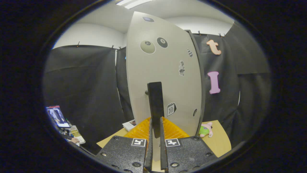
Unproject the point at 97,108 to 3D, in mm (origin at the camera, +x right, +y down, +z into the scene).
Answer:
(-775, 334, 776)

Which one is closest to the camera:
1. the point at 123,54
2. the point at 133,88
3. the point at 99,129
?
the point at 133,88

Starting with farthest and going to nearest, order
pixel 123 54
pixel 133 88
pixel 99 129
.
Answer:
pixel 123 54, pixel 99 129, pixel 133 88

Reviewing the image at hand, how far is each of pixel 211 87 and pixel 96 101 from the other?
1505 mm

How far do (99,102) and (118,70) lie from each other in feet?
2.067

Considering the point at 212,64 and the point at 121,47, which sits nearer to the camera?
the point at 212,64

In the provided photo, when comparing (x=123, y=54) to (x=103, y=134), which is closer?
(x=103, y=134)

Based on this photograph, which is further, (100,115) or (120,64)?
(120,64)

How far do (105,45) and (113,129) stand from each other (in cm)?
173.7

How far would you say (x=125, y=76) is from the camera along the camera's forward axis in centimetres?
108.7

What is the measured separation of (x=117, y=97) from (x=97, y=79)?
44.3 cm

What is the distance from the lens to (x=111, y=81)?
1.009 m

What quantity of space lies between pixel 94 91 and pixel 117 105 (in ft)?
1.418

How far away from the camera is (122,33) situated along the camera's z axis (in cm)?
136.0

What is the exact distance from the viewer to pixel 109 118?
888mm

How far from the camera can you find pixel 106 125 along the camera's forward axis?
0.801 meters

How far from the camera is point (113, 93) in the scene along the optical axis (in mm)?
1029

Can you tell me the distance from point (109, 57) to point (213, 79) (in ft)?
5.058

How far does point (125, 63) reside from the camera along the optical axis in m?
1.073

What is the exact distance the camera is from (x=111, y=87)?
3.315 ft

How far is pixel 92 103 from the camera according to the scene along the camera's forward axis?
723mm

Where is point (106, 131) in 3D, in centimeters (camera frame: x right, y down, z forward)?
(-73.7, 74.1, 76.6)

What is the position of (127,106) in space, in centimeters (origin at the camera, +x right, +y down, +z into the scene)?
(-44.9, 34.0, 112.7)
